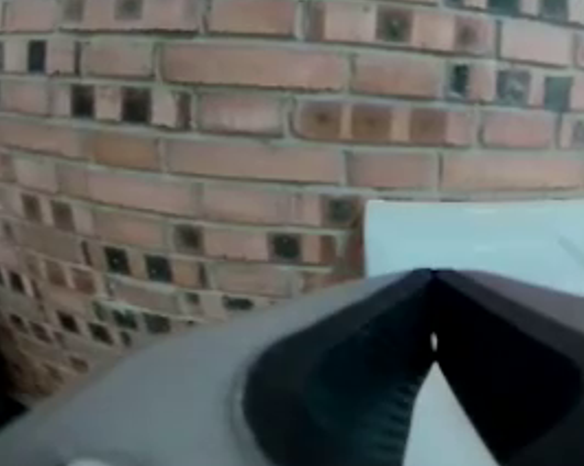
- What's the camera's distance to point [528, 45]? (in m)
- Maybe 0.294 metres.
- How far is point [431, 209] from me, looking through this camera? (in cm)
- It's roughly 41.7 centimetres from the lens.
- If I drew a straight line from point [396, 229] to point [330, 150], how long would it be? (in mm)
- Somewhere around 131 millimetres.
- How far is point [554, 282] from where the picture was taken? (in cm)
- Looks like 32.6 centimetres.
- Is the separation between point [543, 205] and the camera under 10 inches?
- nope
